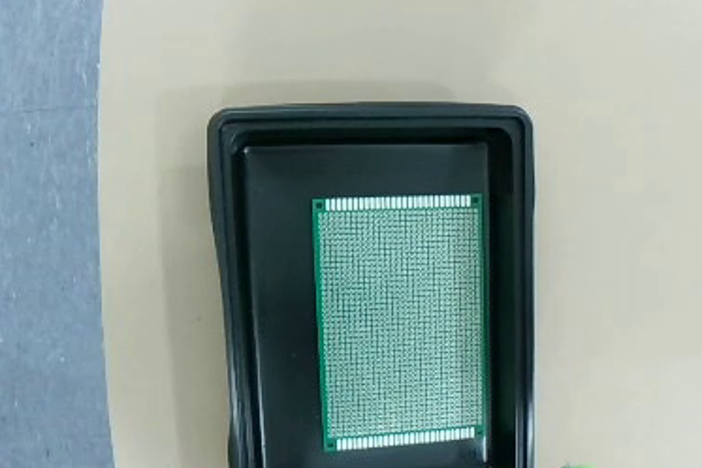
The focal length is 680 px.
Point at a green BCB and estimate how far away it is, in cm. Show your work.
Position in the image: (401, 326)
Edge pixels: (397, 198), (406, 445)
Size in pixels = sqrt((406 - 397)**2 + (445 - 198)**2) = 247 px
Real size ~ 11.9 cm
Distance from the camera = focal length * real size / size in pixels = 680 * 11.9 / 247 = 32.8 cm
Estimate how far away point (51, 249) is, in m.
1.121
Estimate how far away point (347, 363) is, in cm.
31.5
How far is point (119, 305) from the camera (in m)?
0.297
